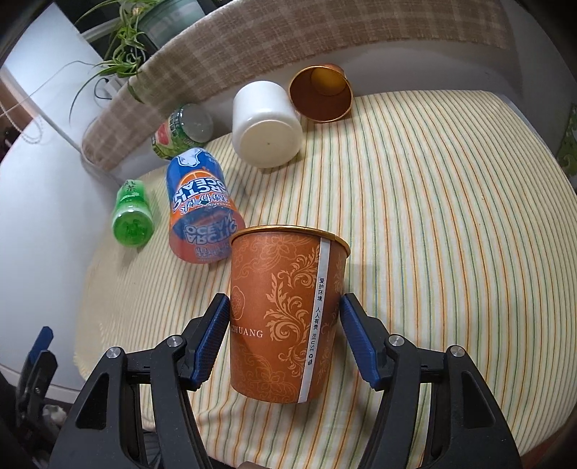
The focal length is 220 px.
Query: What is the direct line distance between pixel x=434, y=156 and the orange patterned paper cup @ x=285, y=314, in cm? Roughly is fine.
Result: 19 cm.
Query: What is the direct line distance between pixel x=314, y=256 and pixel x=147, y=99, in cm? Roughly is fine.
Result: 43 cm.
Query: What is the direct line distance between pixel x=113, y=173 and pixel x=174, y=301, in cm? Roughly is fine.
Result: 53 cm.
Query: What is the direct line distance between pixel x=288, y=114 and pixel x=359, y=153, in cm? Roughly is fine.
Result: 8 cm.
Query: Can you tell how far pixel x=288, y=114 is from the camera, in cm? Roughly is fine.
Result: 18 cm.
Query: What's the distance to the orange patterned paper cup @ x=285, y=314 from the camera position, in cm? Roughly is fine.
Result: 9 cm.
